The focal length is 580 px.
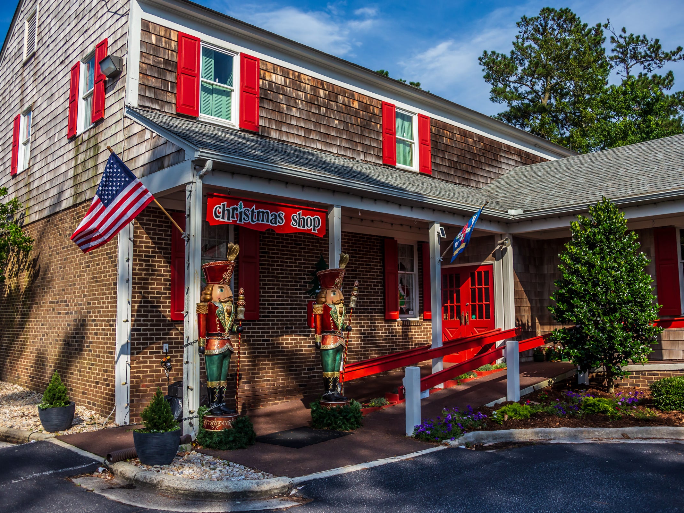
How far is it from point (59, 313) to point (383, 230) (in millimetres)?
6629

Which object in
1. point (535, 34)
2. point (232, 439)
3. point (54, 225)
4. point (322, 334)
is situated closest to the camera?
point (232, 439)

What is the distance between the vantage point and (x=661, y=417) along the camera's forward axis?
25.8 ft

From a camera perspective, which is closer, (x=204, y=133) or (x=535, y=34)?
(x=204, y=133)

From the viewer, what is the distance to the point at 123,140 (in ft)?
30.8

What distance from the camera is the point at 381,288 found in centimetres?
1277

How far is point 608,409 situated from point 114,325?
734 cm

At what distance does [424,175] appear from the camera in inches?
534

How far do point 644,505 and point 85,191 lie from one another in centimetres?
945

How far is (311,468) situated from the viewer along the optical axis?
617 cm

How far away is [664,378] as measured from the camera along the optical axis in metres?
8.59

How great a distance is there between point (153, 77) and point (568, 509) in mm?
8414

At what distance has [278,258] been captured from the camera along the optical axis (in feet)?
35.0

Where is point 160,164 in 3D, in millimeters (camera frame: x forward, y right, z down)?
(8362, -2623, -1329)

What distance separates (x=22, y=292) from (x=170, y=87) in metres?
5.99

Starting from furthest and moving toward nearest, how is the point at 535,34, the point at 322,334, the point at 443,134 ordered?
the point at 535,34, the point at 443,134, the point at 322,334

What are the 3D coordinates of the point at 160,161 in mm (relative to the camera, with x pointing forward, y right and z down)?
(8362, -2627, -1371)

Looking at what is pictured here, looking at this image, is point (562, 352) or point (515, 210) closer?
point (562, 352)

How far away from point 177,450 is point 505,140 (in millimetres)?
13090

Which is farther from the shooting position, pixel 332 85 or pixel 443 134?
pixel 443 134

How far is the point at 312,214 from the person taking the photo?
8.69m

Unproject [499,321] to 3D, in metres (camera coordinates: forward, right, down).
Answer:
(12.29, 3.33, 1.37)

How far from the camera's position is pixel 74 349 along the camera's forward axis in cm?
1003
